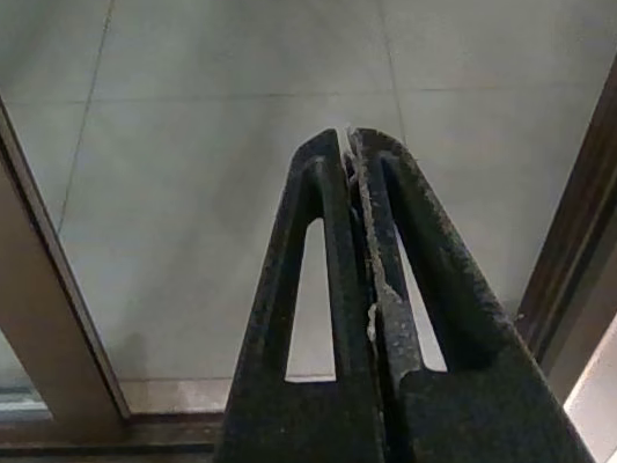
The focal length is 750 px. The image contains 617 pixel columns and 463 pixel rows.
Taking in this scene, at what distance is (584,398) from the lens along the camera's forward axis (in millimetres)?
713

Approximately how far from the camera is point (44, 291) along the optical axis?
71.1 cm

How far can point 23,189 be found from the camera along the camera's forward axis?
609 mm

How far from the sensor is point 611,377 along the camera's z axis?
0.65 metres

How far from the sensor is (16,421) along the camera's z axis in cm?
96.5

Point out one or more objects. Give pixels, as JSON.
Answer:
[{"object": "grey tiled balcony floor", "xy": [242, 22]}]

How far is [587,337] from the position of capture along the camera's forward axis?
0.67 metres
